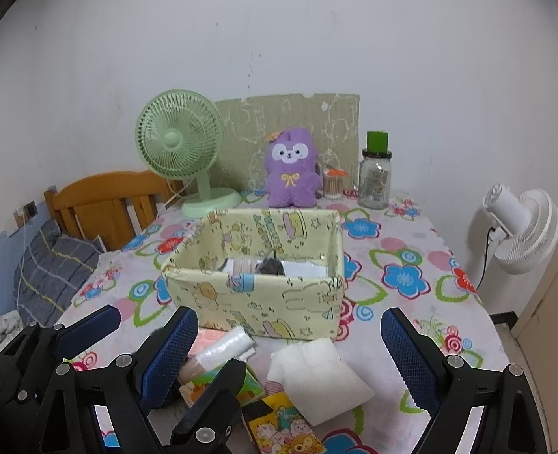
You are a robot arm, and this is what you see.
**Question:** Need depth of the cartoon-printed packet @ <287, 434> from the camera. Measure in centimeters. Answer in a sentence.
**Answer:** The cartoon-printed packet @ <287, 434> sits 14.4 centimeters from the camera.

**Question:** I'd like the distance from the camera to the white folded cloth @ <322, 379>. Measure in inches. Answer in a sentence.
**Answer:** The white folded cloth @ <322, 379> sits 7.4 inches from the camera.

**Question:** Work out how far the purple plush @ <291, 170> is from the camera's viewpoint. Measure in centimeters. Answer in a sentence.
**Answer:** The depth of the purple plush @ <291, 170> is 57.5 centimeters.

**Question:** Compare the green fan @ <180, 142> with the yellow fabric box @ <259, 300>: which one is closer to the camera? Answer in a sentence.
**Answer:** Of the green fan @ <180, 142> and the yellow fabric box @ <259, 300>, nearest the camera position is the yellow fabric box.

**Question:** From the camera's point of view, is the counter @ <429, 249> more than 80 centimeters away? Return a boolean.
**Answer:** False

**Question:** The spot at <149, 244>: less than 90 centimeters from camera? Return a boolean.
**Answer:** True

